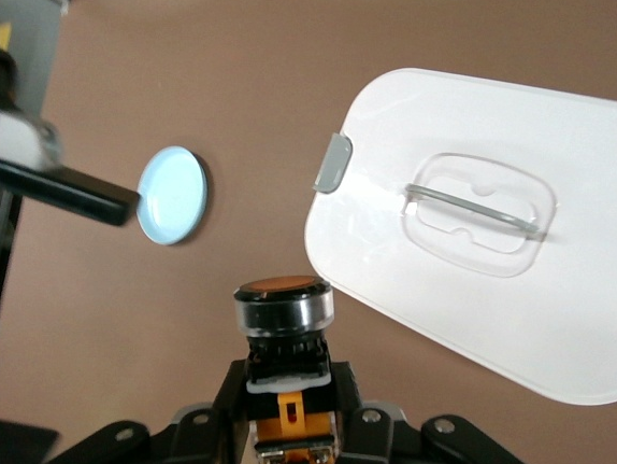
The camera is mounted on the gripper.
The switch at (283, 318) sits 5.2 inches from the camera.
The distance between the lens and the spot at pixel (266, 78) is 27.9 inches.
Relative to the camera, the spot at pixel (155, 210) sits at a depth of 31.9 inches.
From the lens, the spot at pixel (325, 112) is about 25.1 inches away.
Of the spot at pixel (387, 112) and the spot at pixel (518, 28), the camera is farther from the spot at pixel (518, 28).
